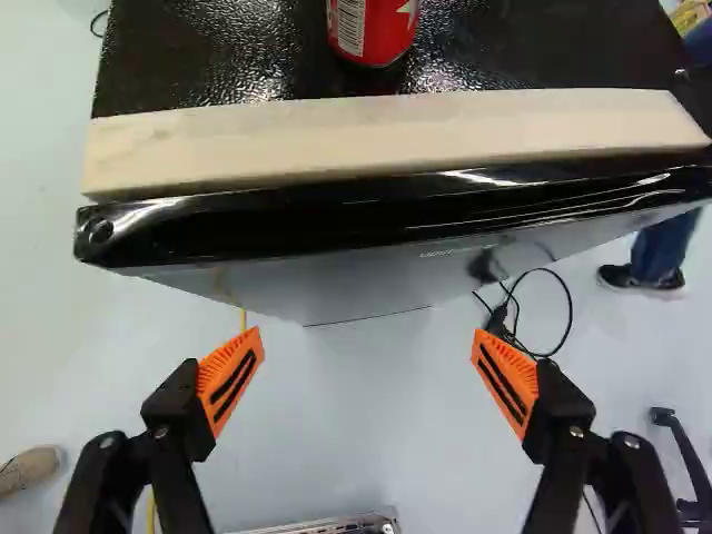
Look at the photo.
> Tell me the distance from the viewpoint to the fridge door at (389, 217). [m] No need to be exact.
0.17 metres
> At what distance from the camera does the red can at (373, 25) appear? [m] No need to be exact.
0.15 metres
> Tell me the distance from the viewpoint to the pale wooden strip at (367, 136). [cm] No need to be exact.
16 centimetres
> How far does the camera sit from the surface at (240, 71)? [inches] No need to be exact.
7 inches
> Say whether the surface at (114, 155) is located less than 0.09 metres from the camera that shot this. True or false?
false
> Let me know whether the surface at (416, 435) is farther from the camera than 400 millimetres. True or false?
true
